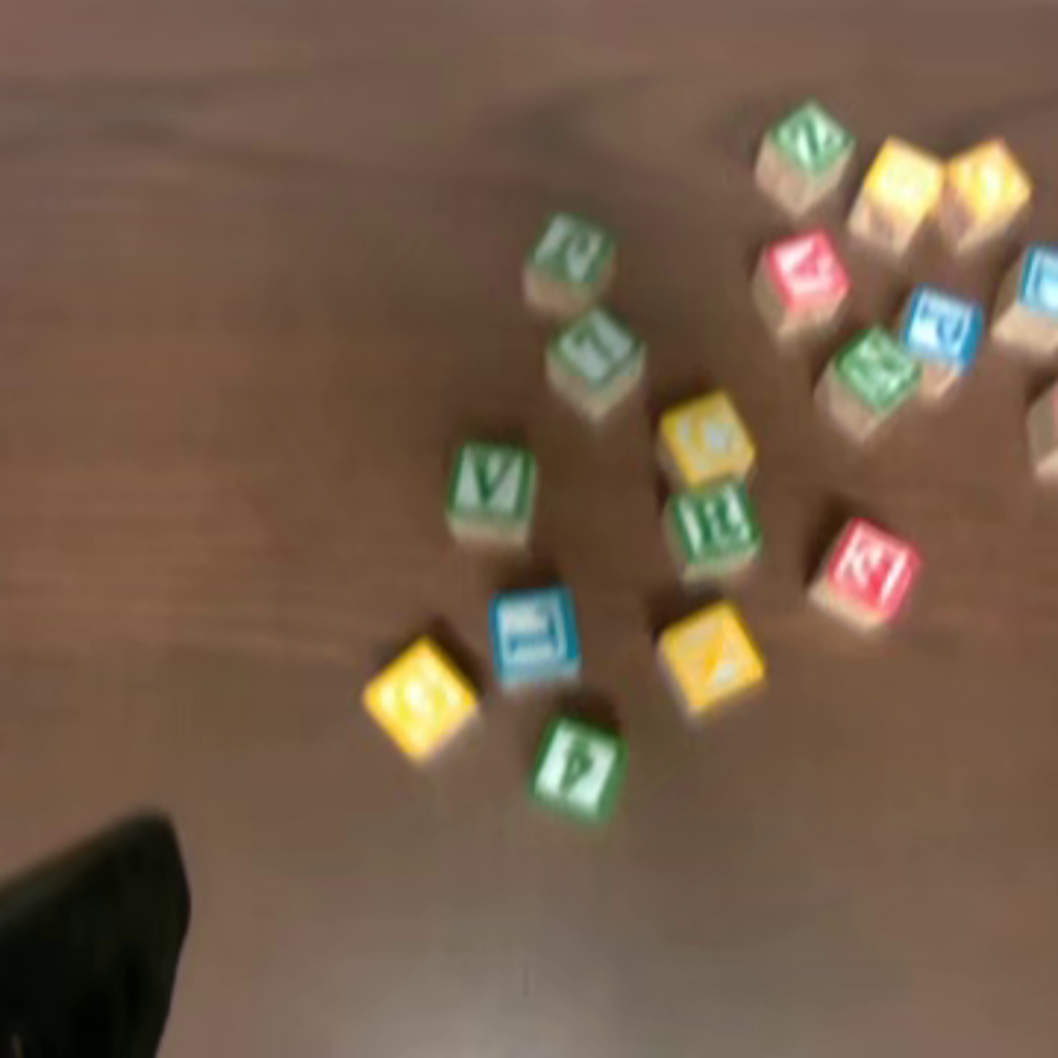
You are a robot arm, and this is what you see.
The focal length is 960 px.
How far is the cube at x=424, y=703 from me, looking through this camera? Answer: 0.346 metres
